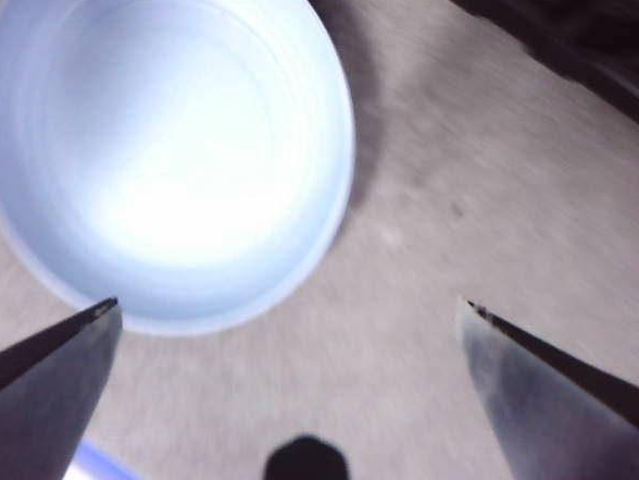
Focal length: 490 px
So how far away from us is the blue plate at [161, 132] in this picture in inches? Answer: Approximately 10.5 inches.
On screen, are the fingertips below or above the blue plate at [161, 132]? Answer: Below.
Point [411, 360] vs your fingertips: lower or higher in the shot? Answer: Lower.
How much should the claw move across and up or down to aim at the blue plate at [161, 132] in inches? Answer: 2.9 inches left; 0.8 inches up.
